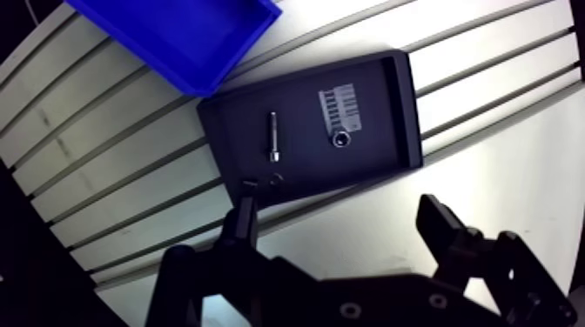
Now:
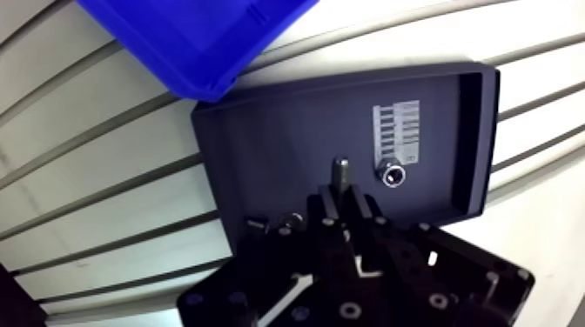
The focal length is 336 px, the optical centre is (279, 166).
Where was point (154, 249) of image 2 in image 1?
[180, 211]
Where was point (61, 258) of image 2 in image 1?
[109, 229]
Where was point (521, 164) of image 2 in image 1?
[461, 126]
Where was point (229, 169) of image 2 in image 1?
[226, 144]
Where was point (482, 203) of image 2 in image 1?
[421, 158]
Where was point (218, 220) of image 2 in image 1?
[223, 184]
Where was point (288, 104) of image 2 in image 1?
[260, 96]
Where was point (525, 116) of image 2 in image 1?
[454, 85]
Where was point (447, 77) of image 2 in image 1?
[370, 63]
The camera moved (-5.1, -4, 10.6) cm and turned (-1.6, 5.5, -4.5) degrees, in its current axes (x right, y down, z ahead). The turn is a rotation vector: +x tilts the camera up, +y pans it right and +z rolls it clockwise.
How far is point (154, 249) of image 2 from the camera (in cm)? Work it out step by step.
Same point in image 1: (180, 211)
Lens distortion: too large to triangulate
Estimated depth ~ 27.7 cm
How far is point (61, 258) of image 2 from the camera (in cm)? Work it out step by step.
Same point in image 1: (109, 229)
Lens distortion: too large to triangulate
Estimated depth ~ 28.7 cm
